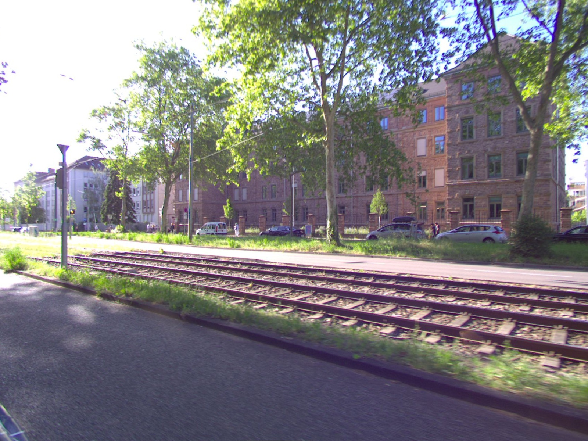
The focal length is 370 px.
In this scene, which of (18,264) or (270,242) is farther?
(270,242)

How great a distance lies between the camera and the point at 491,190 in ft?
116

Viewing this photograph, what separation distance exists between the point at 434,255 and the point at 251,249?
1204 centimetres

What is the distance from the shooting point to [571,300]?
306 inches

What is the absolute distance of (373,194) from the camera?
4872 centimetres

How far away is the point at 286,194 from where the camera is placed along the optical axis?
58.1 meters

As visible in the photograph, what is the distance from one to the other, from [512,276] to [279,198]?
49.0 metres

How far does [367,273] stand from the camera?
1086cm

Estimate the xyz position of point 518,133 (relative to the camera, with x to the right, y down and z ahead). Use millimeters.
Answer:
(20176, -7560, 33918)

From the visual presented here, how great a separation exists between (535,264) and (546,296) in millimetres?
7639

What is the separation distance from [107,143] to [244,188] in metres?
22.8

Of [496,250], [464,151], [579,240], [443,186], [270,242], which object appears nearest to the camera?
[496,250]

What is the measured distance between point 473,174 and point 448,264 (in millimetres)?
24363

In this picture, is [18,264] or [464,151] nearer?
[18,264]

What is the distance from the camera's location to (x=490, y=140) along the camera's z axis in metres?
35.4

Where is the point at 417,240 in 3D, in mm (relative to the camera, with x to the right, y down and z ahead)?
(7725, 1238, 23374)

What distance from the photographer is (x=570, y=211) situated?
2755 centimetres

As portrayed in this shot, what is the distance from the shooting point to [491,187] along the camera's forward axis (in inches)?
1389

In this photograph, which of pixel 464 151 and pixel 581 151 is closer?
pixel 581 151

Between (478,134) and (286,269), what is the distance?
30.8 m

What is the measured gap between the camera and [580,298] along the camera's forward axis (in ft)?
25.7

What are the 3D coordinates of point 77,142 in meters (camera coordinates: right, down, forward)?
(-29.19, -10.23, 48.09)

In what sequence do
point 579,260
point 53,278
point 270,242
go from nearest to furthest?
1. point 53,278
2. point 579,260
3. point 270,242
